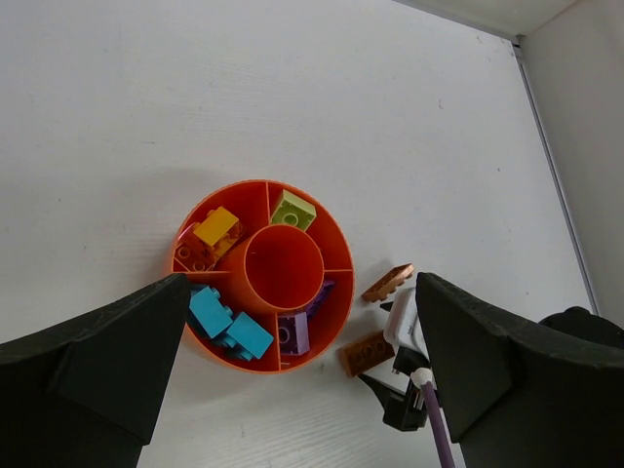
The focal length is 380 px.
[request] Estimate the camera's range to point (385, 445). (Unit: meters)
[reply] 0.41 m.
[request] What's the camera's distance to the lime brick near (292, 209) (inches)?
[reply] 12 in.
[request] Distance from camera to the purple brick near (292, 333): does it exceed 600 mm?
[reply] No.
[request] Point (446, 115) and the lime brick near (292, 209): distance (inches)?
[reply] 16 in.
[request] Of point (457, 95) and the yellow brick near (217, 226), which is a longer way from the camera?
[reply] Point (457, 95).
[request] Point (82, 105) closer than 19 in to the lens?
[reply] Yes.
